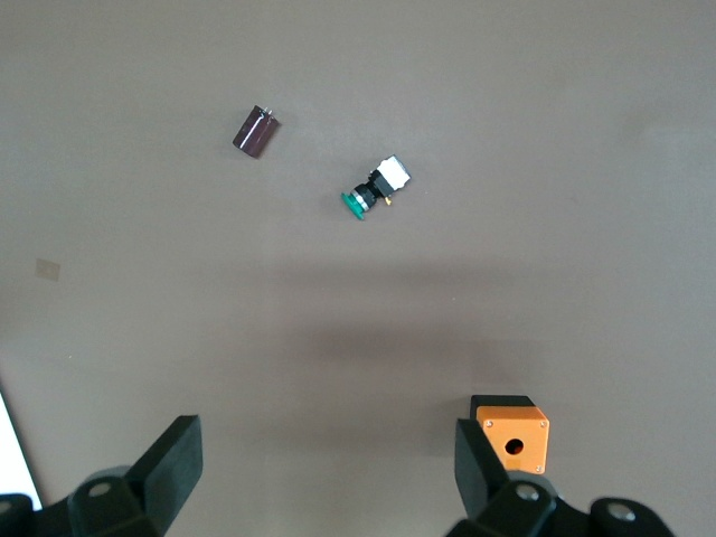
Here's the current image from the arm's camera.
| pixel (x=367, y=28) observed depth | 48.8 centimetres |
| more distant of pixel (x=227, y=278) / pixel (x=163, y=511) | pixel (x=227, y=278) |
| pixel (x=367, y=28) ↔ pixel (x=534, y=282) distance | 36.0 centimetres |
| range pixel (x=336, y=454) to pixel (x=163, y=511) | 49.5 centimetres |
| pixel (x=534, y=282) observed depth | 53.8 centimetres |
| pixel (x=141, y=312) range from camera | 54.9 centimetres |
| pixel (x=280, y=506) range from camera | 59.6 centimetres |
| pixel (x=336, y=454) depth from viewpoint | 58.2 centimetres |
